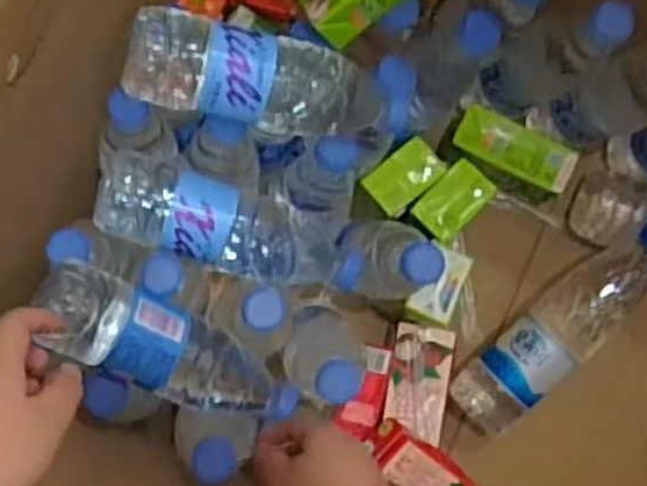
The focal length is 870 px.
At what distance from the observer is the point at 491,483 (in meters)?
0.928

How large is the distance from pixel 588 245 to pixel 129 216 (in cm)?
43.9

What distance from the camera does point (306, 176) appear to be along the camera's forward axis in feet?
2.264

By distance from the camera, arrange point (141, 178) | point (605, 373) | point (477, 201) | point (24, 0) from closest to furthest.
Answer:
point (24, 0) → point (141, 178) → point (477, 201) → point (605, 373)

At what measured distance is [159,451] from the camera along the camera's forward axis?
26.88 inches

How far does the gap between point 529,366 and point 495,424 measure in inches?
2.93

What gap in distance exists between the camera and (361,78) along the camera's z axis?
0.689 meters

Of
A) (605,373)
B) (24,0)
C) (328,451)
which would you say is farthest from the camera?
(605,373)

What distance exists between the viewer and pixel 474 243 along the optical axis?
0.878m

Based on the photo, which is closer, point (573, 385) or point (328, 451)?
point (328, 451)

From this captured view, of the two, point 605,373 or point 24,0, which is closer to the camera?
point 24,0

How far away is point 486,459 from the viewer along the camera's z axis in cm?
93.0

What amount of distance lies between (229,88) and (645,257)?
1.331 feet

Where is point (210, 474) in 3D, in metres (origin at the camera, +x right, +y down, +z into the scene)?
(-0.082, 0.169, 0.628)

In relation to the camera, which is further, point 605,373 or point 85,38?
point 605,373

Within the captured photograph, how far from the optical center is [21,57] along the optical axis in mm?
459

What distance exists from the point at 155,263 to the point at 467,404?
1.186 feet

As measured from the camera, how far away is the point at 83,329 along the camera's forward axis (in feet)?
1.912

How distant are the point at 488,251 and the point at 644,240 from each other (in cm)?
13.9

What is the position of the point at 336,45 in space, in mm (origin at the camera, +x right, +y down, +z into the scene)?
(9, -147, 652)

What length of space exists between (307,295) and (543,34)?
30.7 centimetres

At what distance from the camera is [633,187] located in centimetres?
84.4

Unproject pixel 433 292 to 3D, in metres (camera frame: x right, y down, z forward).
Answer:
(0.092, 0.042, 0.750)
